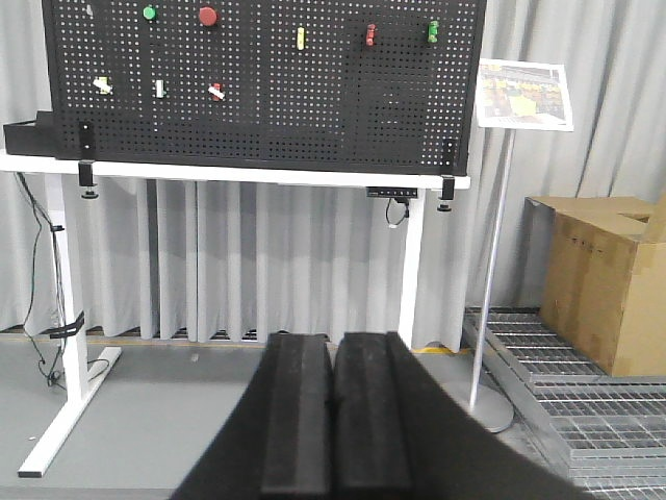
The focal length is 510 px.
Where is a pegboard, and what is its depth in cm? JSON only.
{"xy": [270, 120], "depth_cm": 122.9}
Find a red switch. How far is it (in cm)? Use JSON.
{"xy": [215, 95], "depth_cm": 119.8}
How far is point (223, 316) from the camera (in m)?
2.136
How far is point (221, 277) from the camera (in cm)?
207.4
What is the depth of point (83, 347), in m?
1.679
